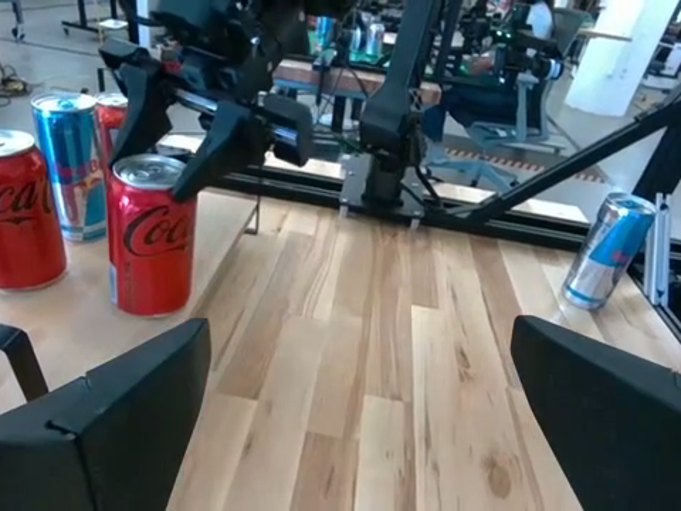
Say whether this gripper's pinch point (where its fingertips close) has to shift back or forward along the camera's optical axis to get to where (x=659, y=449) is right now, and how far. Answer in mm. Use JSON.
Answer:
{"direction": "back", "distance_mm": 42}

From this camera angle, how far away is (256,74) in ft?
1.170

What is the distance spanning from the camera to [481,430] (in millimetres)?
391

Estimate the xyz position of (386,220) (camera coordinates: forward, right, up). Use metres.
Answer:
(0.696, 0.069, 0.052)

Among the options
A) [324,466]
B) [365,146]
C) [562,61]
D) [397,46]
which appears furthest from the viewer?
[562,61]

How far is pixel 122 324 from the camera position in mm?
369

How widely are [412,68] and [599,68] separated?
162.69 inches

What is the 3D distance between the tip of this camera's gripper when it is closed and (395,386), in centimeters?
32.6

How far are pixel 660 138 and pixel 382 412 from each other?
0.526m

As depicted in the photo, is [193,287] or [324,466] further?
[193,287]

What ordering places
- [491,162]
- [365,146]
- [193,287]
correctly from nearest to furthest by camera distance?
[193,287] → [365,146] → [491,162]

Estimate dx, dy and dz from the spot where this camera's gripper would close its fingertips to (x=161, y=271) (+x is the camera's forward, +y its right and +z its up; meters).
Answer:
(0.246, -0.147, 0.007)

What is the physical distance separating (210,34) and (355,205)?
401 mm

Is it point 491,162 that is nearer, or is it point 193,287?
point 193,287

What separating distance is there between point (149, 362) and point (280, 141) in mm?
292

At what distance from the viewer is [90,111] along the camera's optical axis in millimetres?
405

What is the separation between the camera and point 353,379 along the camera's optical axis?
1.372ft

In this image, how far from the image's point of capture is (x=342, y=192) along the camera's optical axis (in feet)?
2.318

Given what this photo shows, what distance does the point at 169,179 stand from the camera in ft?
1.075

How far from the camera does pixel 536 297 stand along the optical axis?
0.580 metres

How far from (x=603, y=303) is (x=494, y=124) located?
5.577 ft

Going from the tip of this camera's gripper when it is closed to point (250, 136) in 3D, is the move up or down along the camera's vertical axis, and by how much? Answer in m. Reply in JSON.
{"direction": "up", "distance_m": 0.107}

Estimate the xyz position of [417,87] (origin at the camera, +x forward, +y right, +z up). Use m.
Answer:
(0.620, 0.103, 0.225)

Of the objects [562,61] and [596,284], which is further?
[562,61]

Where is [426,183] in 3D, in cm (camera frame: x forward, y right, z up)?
(72.2, 13.3, 11.1)

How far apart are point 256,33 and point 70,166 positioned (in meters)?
0.213

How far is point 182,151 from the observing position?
0.759m
